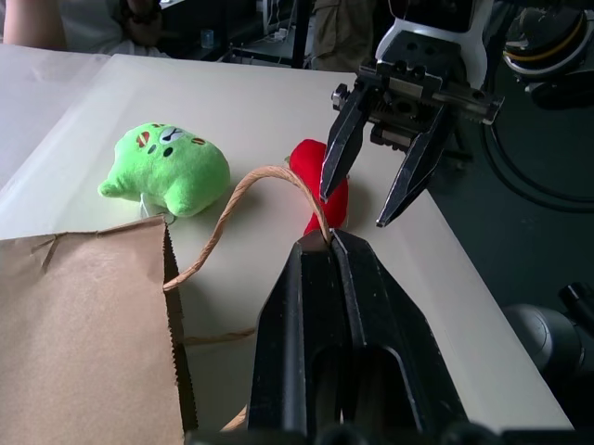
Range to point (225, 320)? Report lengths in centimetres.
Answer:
21.8 centimetres
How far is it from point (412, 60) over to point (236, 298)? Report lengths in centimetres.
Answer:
17.1 centimetres
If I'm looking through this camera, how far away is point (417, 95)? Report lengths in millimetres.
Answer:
188 millimetres
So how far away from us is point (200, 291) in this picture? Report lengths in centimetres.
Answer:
23.6 centimetres
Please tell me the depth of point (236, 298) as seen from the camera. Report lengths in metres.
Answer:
0.234 metres
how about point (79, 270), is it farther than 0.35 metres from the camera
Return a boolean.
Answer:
false
